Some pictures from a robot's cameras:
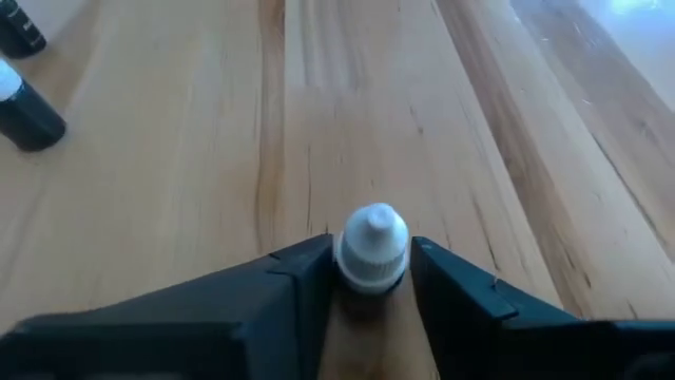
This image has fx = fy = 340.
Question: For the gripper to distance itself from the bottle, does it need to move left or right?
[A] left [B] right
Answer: [B]

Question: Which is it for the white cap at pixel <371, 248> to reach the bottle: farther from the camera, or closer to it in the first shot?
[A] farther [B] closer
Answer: [A]

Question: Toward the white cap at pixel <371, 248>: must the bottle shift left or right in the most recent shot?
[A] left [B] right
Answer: [B]

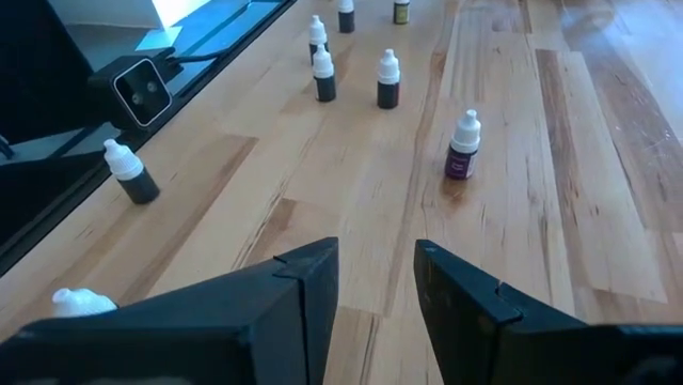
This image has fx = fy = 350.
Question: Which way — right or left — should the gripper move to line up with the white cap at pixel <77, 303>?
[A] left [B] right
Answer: [A]

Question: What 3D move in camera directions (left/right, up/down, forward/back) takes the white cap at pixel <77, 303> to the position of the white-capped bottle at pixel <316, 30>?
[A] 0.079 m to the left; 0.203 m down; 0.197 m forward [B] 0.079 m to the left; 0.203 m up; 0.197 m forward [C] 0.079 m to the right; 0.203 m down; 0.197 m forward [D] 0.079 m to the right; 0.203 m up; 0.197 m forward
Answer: [D]

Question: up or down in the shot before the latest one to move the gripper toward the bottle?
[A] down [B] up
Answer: [B]

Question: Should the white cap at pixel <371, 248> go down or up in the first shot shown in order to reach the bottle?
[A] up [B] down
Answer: [A]

